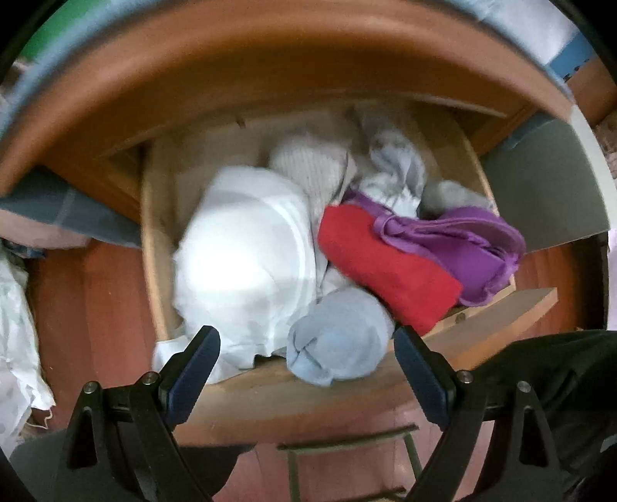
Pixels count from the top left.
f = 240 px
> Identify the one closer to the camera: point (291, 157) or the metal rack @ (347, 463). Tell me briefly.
Point (291, 157) is closer.
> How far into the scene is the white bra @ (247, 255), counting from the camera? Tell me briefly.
I'd say 17.9 centimeters.
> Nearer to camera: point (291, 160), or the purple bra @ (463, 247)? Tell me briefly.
the purple bra @ (463, 247)
